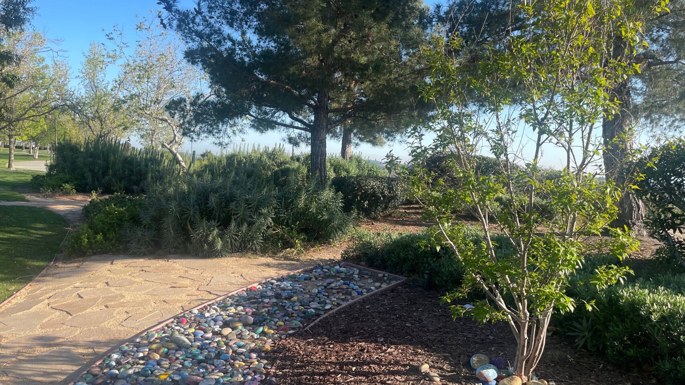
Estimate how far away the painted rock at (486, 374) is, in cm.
282.0
